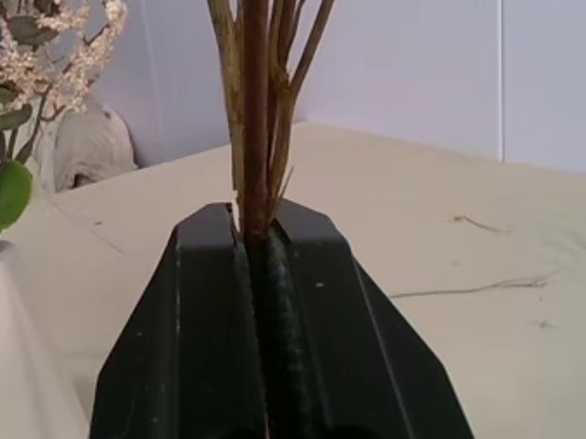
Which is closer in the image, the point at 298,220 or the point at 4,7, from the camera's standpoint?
the point at 298,220

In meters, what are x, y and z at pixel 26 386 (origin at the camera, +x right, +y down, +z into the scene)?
(-0.092, 0.058, 0.224)

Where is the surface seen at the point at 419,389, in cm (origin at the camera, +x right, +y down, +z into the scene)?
(1.1, 1.6, 6.6)

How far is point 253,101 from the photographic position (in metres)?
0.08

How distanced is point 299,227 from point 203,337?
2.1 cm

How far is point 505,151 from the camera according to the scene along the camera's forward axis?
0.76 meters

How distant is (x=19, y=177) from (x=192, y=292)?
0.17 m

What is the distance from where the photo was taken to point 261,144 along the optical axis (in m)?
0.08

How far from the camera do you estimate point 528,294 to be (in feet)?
1.53

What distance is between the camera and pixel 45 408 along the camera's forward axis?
0.757 ft

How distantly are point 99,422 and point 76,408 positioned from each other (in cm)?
20.4

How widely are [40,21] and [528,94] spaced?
60.3 cm

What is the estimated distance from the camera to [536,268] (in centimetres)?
50.0

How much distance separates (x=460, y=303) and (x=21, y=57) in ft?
1.11

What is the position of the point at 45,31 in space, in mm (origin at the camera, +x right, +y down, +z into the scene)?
(-80, -61, 207)

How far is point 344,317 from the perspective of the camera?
70mm

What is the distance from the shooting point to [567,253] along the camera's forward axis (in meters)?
0.52

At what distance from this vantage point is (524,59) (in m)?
0.70

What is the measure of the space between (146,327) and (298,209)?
26 millimetres
